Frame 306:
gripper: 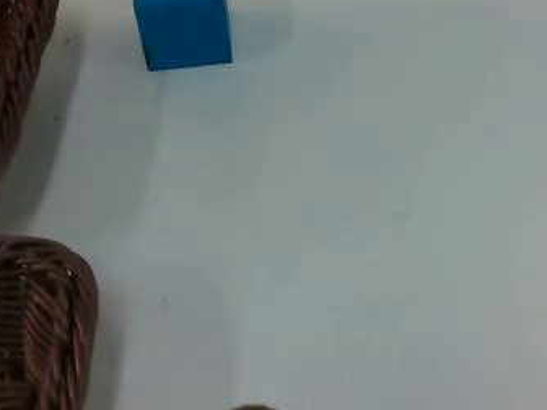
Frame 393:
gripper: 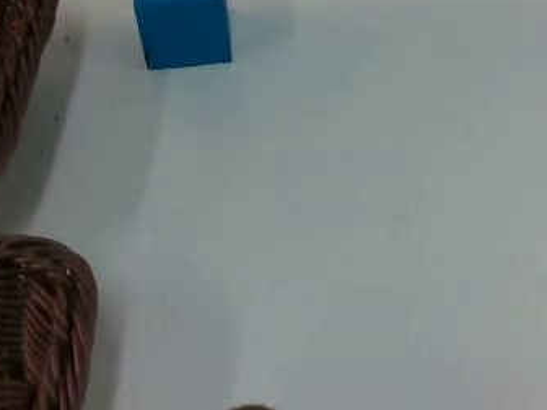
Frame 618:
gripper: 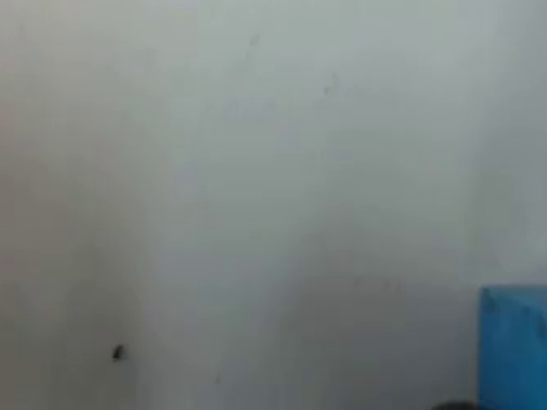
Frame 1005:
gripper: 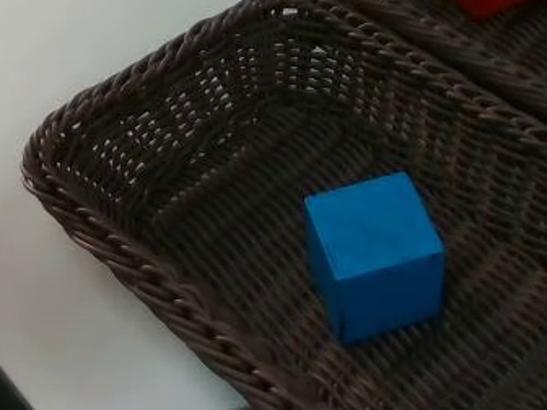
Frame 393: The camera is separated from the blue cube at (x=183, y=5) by 542mm.
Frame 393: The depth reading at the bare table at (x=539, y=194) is 494mm.
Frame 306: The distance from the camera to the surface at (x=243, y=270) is 479mm.
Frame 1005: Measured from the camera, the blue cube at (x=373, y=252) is 416mm away.
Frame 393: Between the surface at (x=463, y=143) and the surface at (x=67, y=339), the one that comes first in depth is the surface at (x=67, y=339).
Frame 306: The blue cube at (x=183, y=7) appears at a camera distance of 543mm.
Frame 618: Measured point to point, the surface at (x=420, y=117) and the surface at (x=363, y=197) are 14mm apart.
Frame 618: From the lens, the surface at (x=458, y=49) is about 137mm away.
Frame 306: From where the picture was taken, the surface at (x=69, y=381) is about 367mm away.
